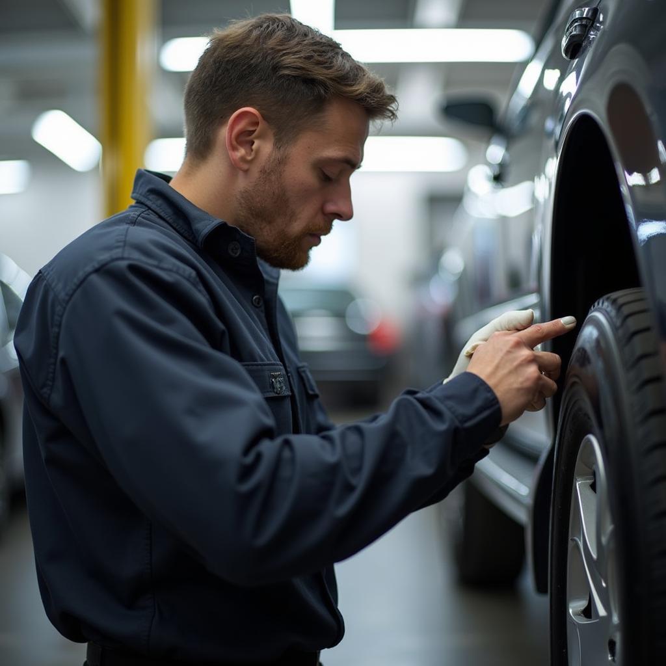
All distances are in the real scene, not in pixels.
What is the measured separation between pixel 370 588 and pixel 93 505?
94.2 inches

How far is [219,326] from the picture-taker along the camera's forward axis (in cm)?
122

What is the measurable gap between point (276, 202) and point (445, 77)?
33.7 ft

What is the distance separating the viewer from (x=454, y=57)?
9.39m

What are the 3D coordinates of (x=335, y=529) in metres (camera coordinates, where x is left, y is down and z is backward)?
(0.00, 0.24, -1.06)

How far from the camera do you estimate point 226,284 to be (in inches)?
54.2

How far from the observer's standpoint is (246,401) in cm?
108

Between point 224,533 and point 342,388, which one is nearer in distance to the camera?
point 224,533

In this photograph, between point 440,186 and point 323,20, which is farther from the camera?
point 440,186

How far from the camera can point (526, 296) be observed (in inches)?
80.8

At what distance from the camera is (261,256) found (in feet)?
4.94

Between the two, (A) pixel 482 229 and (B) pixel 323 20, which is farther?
(B) pixel 323 20

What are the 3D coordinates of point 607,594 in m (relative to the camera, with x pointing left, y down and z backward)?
(-0.36, 0.34, -1.14)

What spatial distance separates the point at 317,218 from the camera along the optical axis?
4.81 ft

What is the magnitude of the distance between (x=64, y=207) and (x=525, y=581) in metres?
10.5

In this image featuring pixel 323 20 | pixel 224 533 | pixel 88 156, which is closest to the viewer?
pixel 224 533

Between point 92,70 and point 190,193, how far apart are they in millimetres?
8545

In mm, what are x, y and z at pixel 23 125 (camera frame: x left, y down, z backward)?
(3915, -2617, -10953)

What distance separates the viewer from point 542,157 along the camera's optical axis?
1.82 meters

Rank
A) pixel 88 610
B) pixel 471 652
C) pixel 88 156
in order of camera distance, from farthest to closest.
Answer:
1. pixel 88 156
2. pixel 471 652
3. pixel 88 610

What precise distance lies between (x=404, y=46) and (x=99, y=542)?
8307mm

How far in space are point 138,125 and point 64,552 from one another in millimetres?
4001

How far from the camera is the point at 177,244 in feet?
4.19
